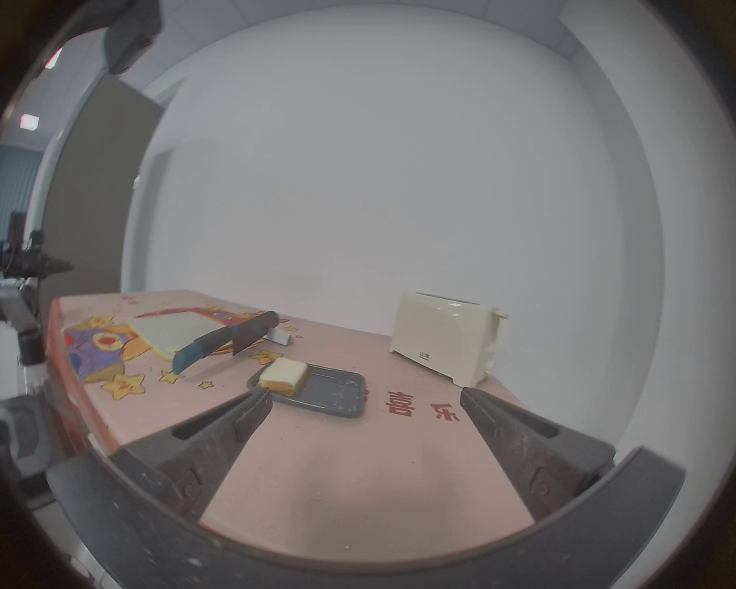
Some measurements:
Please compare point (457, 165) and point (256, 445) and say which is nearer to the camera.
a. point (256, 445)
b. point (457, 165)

a. point (256, 445)

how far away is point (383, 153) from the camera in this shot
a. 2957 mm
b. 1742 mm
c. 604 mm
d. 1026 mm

c. 604 mm

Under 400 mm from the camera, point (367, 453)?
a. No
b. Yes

b. Yes

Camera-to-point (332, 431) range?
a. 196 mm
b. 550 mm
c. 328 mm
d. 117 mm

a. 196 mm

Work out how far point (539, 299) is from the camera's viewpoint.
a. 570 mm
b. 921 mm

a. 570 mm

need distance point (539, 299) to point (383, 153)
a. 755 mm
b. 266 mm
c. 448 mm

a. 755 mm

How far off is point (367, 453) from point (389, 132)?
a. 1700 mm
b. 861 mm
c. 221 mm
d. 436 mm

b. 861 mm

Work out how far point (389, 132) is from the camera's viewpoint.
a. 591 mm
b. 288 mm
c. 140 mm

a. 591 mm

